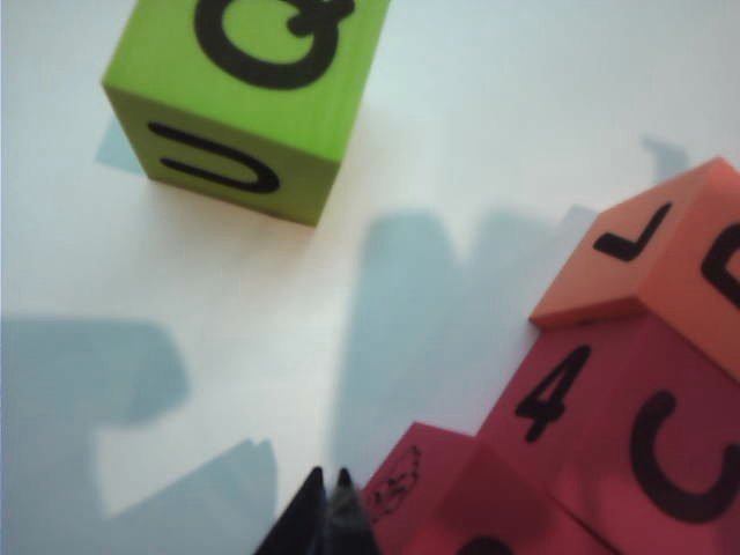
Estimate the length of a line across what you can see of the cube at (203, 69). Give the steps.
Actual size ≈ 5.0 cm
Opposite edges: (119, 45), (355, 115)
Size in the image = sqrt((355 - 119)^2 + (115 - 45)^2) = 246 px
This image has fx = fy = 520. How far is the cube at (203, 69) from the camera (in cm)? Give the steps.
Distance = focal length * actual size / size in the image = 520 * 5.0 / 246 = 10.6 cm
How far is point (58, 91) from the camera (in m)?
0.152
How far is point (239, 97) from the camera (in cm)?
11.2
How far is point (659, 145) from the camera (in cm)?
20.1
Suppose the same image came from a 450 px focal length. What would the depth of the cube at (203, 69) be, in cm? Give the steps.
Distance = focal length * actual size / size in the image = 450 * 5.0 / 246 = 9.1 cm
